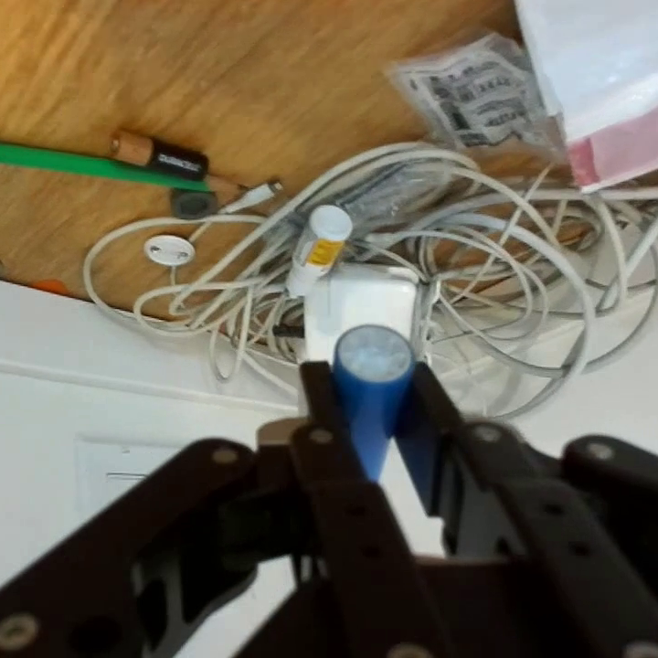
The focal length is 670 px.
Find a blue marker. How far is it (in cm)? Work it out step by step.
Location: (375, 355)
Edges: (337, 392), (401, 409)
Size in the image = √((401 − 337)² + (409 − 392)²) = 66 px
True size ≈ 1.5 cm
Depth = focal length × true size / size in the image = 670 × 1.5 / 66 = 15.2 cm
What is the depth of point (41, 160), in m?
0.327
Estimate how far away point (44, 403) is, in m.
0.430
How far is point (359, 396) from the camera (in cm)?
15.0
